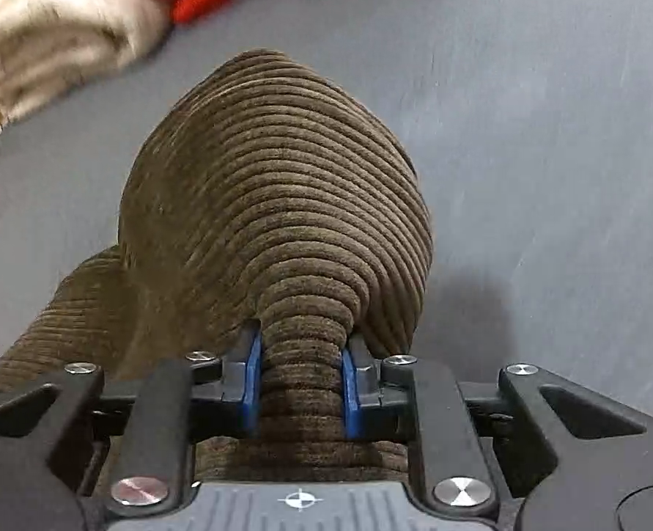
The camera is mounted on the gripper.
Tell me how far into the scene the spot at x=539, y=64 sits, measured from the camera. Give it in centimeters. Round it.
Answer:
41 cm.
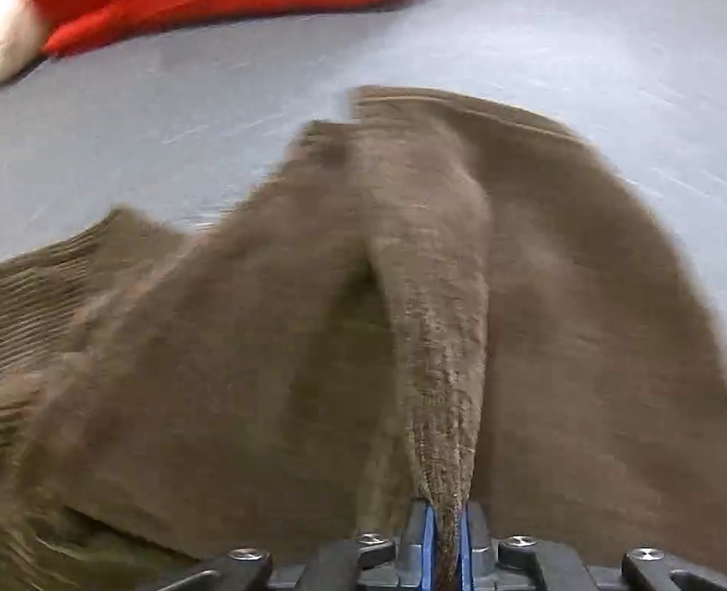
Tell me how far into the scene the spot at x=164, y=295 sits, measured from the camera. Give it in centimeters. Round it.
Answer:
26 cm.
